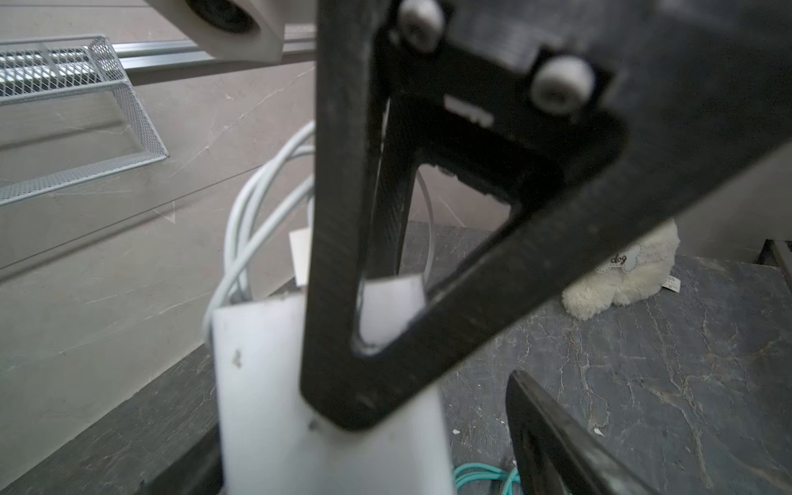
Question: Relative to my fingertips, how far to the side is the plush dog, in centimeters? Return JSON. Use signs: + is left.
Answer: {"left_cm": -28.8}

Question: How far forward, along the gripper's axis, is the plush dog from the tips of the jaws, in centimeters? Return JSON.
Answer: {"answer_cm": 21.5}

